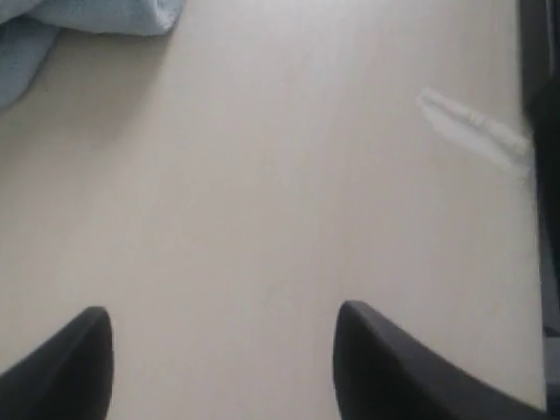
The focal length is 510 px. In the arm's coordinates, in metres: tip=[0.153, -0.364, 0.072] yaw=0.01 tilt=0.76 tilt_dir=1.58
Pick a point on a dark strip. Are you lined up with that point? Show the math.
Dark strip: at (538, 158)
Where the gripper would land if it went straight down: (228, 398)
Offset right in the picture ≈ 0.147 m
Offset up in the picture ≈ 0.110 m
Picture right, in the arm's axes = (cos(yaw), sin(yaw)) = (cos(0.01), sin(0.01)) = (1.000, 0.010)
Picture up, in the arm's axes = (-sin(yaw), cos(yaw)) = (-0.010, 1.000)
Move = offset right · picture right + offset up · picture up = 0.147 · (1.000, 0.010) + 0.110 · (-0.010, 1.000) = (0.146, 0.111) m
Goal = tip + move = (0.153, -0.364) + (0.146, 0.111) = (0.299, -0.253) m
Distance to move = √(0.146² + 0.111²) = 0.183 m
Lined up (within 0.02 m)? 0.183 ≥ 0.02, so no
